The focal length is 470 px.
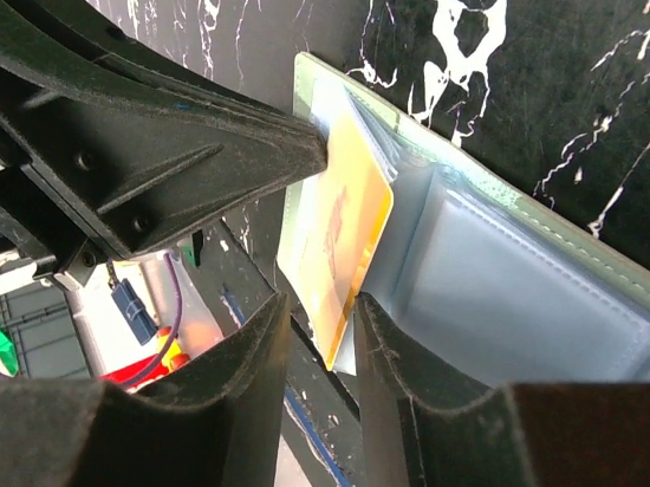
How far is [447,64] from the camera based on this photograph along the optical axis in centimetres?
11.7

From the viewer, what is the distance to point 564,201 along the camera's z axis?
0.102m

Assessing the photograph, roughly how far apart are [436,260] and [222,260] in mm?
247

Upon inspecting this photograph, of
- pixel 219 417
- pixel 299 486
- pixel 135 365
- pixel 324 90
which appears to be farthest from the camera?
pixel 135 365

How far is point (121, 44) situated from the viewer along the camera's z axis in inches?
6.03

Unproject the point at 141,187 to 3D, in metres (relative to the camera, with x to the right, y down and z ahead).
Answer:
(-0.063, -0.019, 0.159)

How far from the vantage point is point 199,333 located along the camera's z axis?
1.629 feet

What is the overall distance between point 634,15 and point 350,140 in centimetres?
8.0

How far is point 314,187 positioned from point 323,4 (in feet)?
0.206

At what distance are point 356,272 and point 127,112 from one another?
86 millimetres

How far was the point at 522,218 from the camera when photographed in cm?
11.0

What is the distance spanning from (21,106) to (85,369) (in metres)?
2.670

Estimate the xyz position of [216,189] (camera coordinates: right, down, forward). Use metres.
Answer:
(-0.039, -0.020, 0.169)

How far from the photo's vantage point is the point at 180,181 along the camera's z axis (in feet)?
0.546

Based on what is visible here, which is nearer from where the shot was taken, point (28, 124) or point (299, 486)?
point (28, 124)

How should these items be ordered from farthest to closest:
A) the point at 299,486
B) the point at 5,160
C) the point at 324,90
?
1. the point at 299,486
2. the point at 324,90
3. the point at 5,160

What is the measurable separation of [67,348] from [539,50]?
9.350ft

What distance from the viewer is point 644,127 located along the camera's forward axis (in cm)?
8.4

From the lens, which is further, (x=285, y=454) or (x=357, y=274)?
(x=285, y=454)

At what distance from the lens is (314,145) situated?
160mm

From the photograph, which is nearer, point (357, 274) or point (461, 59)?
point (461, 59)

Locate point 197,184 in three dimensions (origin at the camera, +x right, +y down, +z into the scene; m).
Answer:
(-0.046, -0.021, 0.168)

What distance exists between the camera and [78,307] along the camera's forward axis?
2636 millimetres
